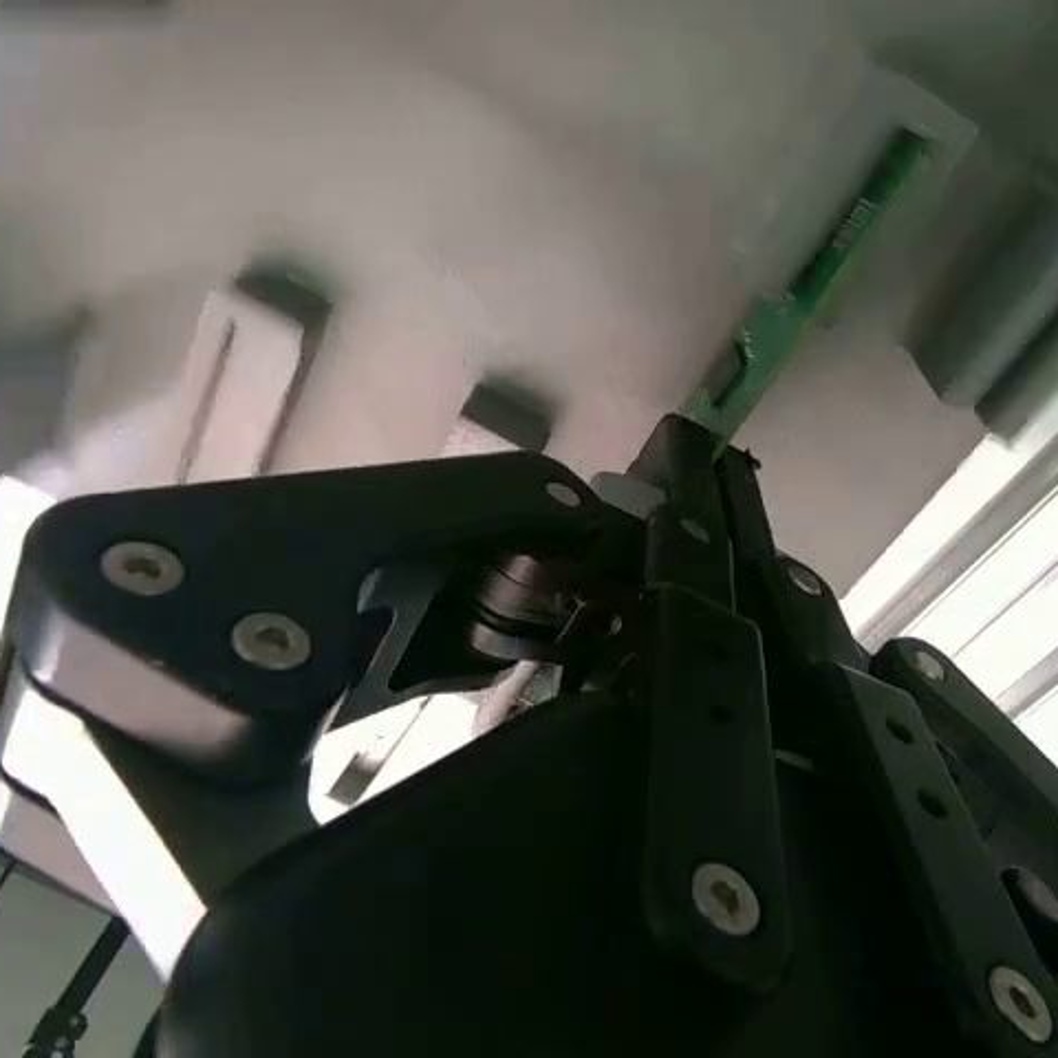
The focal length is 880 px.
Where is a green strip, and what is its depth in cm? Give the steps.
Position in the image: (779, 320)
Endpoints: (704, 424), (918, 135)
Apparent span = √((918 - 704)² + (424 - 135)²) = 360 px
True span ≈ 6.0 cm
Depth = focal length · true span / apparent span = 880 · 6.0 / 360 = 14.7 cm
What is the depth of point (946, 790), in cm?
8.9
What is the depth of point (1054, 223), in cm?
13.9
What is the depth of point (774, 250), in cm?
14.6
